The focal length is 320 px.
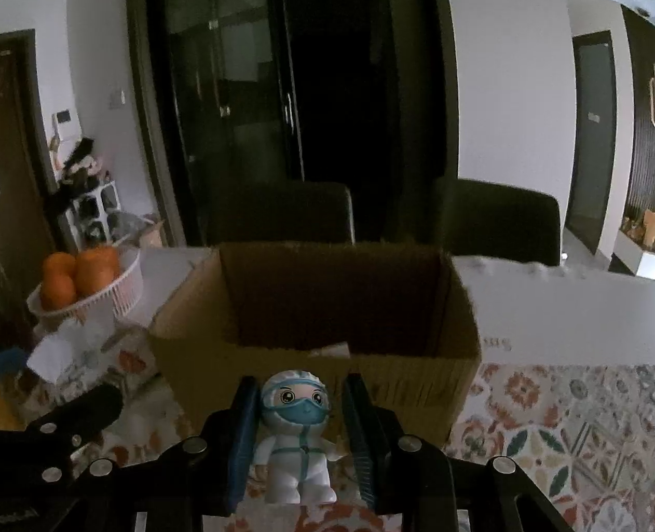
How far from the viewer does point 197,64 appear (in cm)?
132.5

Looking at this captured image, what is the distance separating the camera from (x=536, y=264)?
56.5cm

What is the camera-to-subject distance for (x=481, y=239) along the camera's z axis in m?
0.728

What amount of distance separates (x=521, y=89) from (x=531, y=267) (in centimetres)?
99.7

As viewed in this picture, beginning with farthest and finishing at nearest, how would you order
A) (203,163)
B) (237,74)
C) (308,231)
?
(203,163) > (237,74) > (308,231)

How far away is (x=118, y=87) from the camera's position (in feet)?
4.309

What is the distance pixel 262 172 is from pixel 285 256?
1379mm

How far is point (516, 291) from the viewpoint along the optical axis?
0.487 metres

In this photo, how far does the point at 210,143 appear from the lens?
60.66 inches

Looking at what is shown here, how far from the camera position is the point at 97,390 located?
10.1cm

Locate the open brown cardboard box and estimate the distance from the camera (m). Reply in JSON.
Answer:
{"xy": [316, 308], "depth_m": 0.340}

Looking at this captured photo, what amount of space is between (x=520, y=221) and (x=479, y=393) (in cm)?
55.9

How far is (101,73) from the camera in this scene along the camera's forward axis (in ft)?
4.160

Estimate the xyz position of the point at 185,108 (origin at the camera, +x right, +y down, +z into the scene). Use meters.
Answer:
(-0.737, -0.872, 1.454)

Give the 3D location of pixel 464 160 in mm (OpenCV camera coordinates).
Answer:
(595, -464, 1246)

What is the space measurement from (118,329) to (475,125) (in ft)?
4.569

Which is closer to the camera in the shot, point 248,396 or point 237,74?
point 248,396

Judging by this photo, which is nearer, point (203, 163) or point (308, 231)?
point (308, 231)
